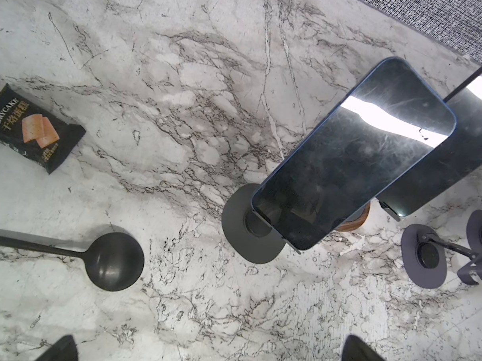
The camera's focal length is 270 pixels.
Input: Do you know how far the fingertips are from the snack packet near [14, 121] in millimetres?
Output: 240 mm
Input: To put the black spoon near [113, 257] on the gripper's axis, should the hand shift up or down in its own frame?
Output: down
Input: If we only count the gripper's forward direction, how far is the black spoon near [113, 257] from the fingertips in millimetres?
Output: 122 mm
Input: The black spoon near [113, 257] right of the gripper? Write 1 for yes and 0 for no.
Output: 0
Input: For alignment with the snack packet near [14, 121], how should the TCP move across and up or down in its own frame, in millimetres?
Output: 164 mm left, 39 mm up
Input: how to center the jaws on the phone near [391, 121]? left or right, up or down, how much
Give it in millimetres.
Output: 131 mm right, 48 mm up
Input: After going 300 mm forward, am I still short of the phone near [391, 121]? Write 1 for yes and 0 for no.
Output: 0
